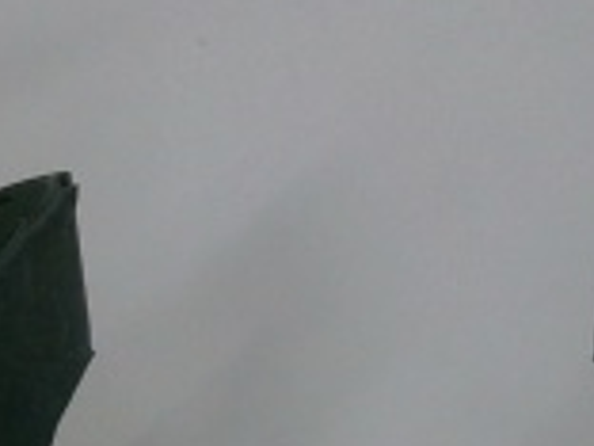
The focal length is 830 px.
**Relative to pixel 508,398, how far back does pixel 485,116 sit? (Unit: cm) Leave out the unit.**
4.0

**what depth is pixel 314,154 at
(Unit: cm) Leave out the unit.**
19.4

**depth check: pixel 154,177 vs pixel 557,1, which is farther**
pixel 557,1

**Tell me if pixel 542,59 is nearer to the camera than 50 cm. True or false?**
true

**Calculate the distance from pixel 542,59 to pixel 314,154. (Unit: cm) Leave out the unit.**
7.8

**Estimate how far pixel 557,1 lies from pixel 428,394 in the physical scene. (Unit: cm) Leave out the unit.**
13.2

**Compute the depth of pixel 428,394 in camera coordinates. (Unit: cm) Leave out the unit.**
16.9

